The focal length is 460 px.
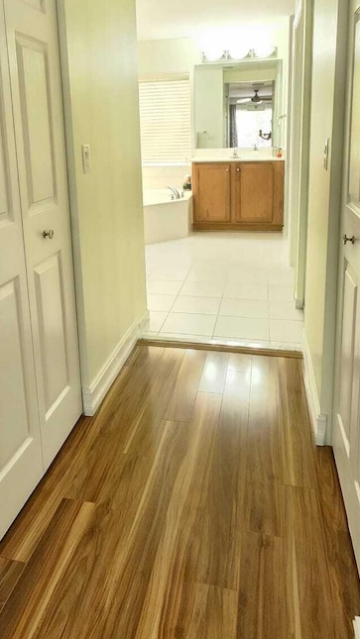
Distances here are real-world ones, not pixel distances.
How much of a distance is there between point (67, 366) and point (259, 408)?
0.90 m

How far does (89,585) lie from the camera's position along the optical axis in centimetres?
148

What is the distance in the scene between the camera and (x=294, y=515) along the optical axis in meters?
1.72

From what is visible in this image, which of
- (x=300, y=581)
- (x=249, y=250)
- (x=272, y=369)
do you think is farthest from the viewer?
(x=249, y=250)

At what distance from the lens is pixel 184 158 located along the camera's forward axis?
5.72 meters

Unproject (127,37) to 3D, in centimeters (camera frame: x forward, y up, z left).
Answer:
(221, 154, 28)

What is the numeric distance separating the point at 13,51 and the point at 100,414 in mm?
1600

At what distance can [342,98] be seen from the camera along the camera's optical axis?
151 centimetres

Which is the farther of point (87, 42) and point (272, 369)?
point (272, 369)

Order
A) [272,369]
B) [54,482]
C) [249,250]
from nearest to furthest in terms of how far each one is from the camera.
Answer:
1. [54,482]
2. [272,369]
3. [249,250]

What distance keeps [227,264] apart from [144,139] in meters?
2.53

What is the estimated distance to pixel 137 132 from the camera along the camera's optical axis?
99.5 inches

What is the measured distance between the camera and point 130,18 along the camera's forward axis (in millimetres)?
2233

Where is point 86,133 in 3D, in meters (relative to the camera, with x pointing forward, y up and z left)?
(1.86, 0.82, 0.41)

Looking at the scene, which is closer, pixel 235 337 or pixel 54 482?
pixel 54 482

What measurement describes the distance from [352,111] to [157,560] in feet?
5.01

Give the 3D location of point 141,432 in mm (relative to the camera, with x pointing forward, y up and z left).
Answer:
(2116, -461, 175)

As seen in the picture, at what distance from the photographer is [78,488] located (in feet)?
5.98

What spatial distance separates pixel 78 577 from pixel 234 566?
460 millimetres

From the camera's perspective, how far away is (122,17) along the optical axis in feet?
6.95

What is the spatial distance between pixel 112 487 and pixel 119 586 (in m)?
0.38

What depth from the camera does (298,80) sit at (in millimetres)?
3234

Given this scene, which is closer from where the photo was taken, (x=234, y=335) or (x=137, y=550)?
(x=137, y=550)
